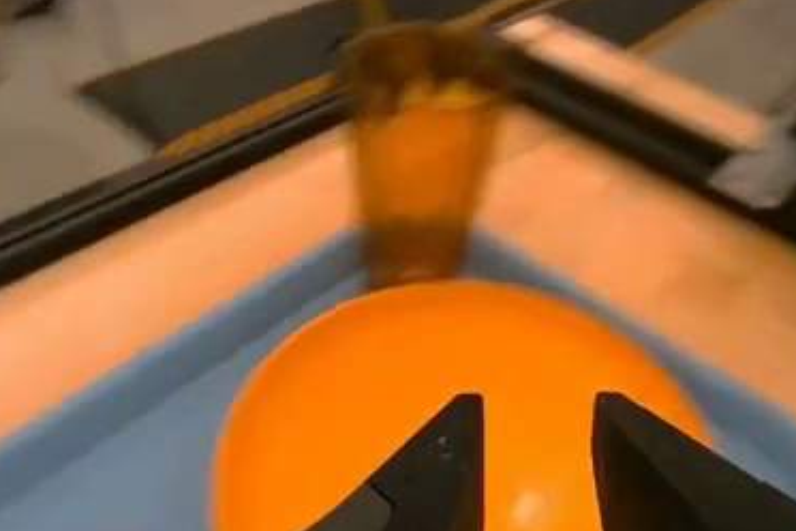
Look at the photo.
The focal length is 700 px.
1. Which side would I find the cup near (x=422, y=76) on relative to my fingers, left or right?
left
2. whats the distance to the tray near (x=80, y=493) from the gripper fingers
33.0 cm
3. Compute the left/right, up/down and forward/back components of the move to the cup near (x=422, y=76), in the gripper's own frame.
4.2 cm to the left, then 4.9 cm up, then 30.5 cm forward
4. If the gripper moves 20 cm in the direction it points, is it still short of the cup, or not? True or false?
true
